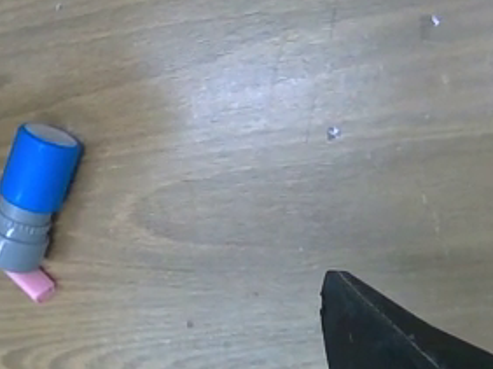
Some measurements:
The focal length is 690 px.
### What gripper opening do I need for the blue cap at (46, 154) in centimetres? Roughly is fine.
3 cm.

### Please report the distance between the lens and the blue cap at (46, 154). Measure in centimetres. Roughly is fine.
28 cm.

